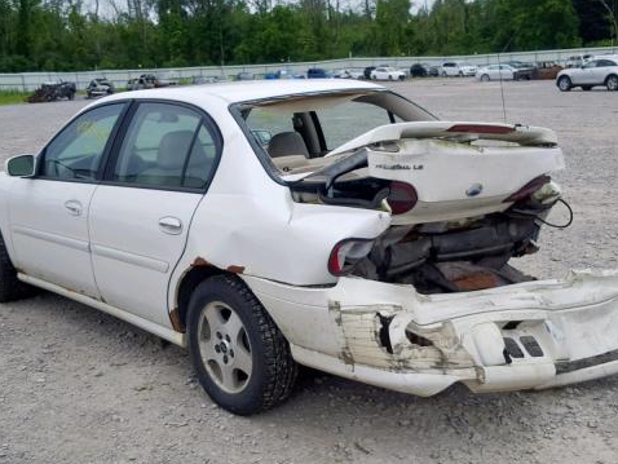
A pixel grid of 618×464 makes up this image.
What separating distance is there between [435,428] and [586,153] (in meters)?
10.4

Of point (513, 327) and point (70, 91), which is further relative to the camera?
point (70, 91)

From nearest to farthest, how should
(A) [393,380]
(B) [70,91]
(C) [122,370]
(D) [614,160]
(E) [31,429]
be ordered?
(A) [393,380], (E) [31,429], (C) [122,370], (D) [614,160], (B) [70,91]

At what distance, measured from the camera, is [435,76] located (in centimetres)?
6786

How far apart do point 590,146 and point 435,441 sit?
11405 mm

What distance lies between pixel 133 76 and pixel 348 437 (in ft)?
225

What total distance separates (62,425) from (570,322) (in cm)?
255

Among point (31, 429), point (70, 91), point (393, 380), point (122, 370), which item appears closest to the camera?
point (393, 380)

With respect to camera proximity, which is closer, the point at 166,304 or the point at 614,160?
the point at 166,304

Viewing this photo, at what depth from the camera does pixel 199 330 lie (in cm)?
394

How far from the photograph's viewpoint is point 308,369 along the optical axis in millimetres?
4212

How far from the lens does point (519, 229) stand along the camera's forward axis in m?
4.34

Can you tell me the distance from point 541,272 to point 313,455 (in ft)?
10.3

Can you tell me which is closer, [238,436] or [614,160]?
[238,436]

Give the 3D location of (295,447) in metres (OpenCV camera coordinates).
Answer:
(-0.06, 1.00, 3.54)

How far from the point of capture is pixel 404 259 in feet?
12.7

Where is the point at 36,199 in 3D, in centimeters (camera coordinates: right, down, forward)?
(-184, -22, 511)

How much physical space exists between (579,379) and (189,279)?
1.97m

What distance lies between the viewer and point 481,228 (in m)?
4.19

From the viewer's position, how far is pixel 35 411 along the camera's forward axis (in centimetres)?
403

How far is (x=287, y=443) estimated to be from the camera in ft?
11.7

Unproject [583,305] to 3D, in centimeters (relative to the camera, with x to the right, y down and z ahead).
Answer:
(132, 35, 366)

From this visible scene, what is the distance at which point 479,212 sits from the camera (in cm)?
388
